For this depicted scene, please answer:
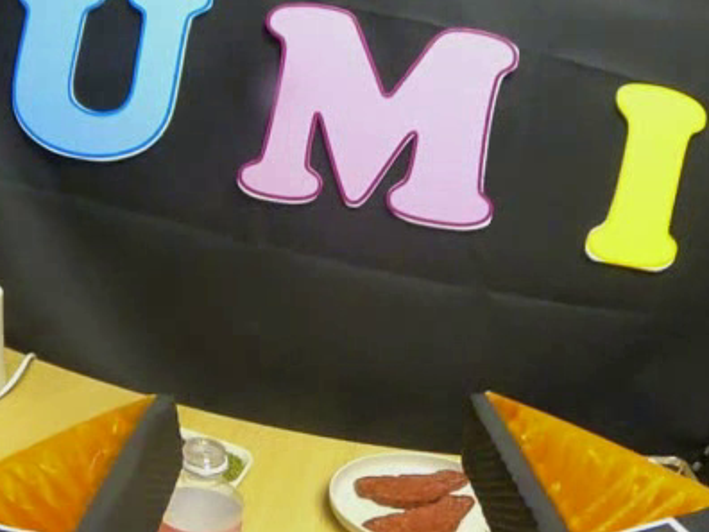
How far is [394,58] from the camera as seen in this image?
2.331 feet

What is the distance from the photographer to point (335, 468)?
608 mm

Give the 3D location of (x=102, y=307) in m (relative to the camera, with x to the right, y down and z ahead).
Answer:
(-0.352, 0.077, 0.779)

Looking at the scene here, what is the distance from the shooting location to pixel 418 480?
590 mm

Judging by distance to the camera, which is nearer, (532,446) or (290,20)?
(532,446)

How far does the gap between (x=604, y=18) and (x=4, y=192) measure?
919 mm

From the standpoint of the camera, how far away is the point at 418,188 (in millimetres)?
738

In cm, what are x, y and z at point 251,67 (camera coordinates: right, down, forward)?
(-13.4, -29.3, 71.3)

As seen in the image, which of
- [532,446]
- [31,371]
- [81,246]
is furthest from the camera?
[81,246]

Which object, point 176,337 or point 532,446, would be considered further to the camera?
point 176,337

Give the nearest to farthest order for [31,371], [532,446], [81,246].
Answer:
[532,446] < [31,371] < [81,246]

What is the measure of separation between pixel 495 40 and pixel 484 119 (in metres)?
0.124

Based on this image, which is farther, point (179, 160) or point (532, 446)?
point (179, 160)

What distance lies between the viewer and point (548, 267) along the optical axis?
75.7 centimetres

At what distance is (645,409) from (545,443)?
819mm

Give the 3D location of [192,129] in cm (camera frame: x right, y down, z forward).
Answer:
(-21.3, -20.0, 73.0)

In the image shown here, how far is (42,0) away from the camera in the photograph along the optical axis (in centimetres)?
69.9

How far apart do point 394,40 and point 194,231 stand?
0.392 m

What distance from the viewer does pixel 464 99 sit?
0.717 meters

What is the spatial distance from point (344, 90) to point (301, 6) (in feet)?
0.480

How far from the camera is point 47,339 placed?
78.9 cm

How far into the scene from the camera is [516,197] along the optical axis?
2.431ft

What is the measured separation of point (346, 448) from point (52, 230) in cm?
52.4
